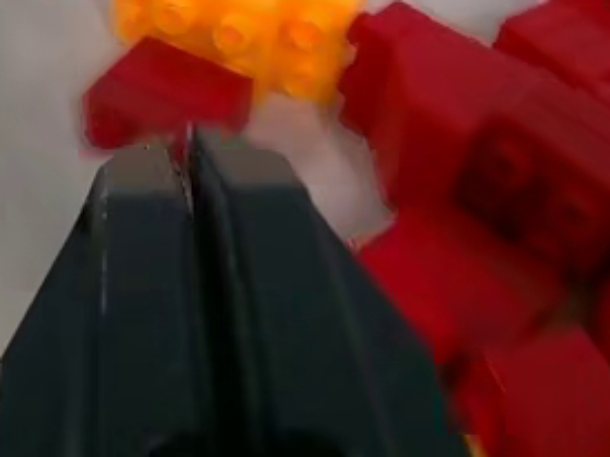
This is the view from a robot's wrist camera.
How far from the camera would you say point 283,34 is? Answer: about 19.9cm
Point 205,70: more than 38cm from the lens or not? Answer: no
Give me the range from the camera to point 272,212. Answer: about 7.5cm
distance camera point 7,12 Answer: about 21.7cm
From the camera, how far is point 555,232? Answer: about 17.5cm
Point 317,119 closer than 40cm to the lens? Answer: yes
